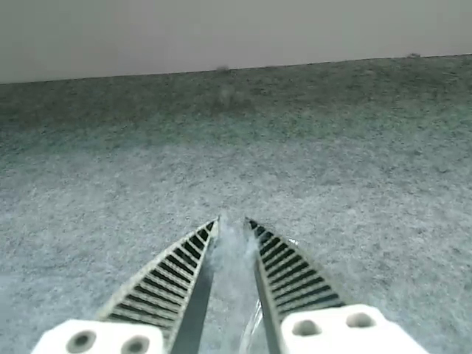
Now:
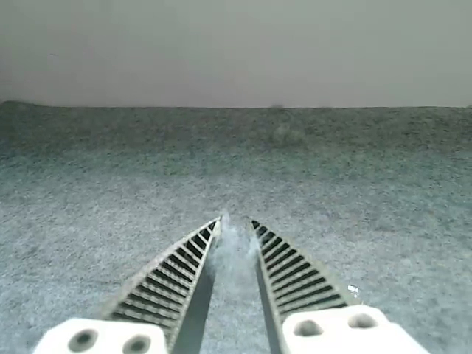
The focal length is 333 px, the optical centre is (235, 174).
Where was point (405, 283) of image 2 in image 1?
[350, 232]
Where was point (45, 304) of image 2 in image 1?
out of view
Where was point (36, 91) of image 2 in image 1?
out of view
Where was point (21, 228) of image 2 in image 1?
out of view
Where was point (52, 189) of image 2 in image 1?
out of view
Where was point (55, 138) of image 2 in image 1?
out of view
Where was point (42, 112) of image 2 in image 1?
out of view
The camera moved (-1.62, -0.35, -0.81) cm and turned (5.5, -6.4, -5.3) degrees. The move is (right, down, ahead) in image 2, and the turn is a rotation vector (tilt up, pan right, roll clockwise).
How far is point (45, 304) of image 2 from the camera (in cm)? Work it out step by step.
Match in image 1: out of view, so can't triangulate
Depth ≈ 28.2 cm
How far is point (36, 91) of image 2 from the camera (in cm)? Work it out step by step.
Match in image 1: out of view, so can't triangulate
Depth ≈ 62.4 cm
